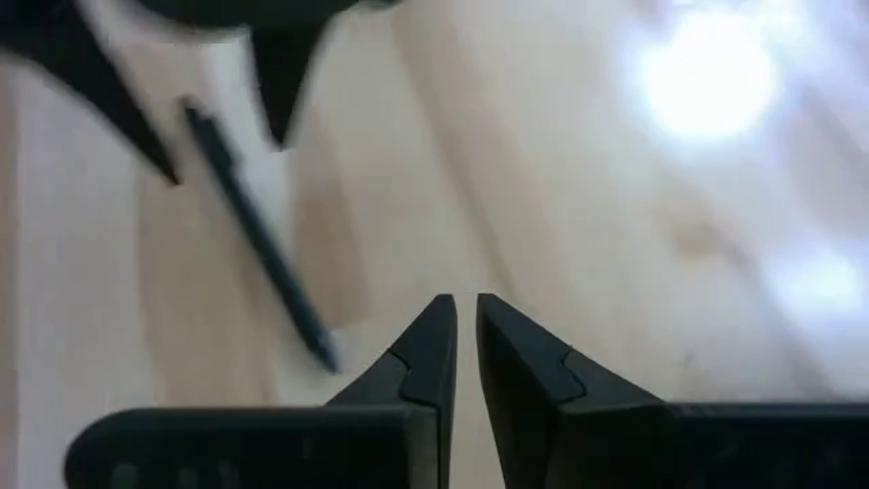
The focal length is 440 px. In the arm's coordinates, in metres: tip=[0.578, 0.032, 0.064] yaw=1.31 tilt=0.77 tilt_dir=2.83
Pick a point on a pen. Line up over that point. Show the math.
Pen: pixel (258, 238)
Spot straight below the gripper: (451, 360)
Error right in the image: about -0.079 m
Error up in the image: about 0.047 m
Image right, in the arm's axes = (cos(yaw), sin(yaw)) = (cos(1.31), sin(1.31)) = (0.258, 0.966)
Image up, in the arm's axes = (-sin(yaw), cos(yaw)) = (-0.966, 0.258)
Move = error right * image right + error up * image up = -0.079 * (0.258, 0.966) + 0.047 * (-0.966, 0.258) = (-0.066, -0.064) m
Goal = tip + move = (0.578, 0.032) + (-0.066, -0.064) = (0.512, -0.032) m
Distance to move = sqrt((-0.066)^2 + (-0.064)^2) = 0.092 m
Lined up to begin with (within 0.02 m)? 0.092 >= 0.02, so no
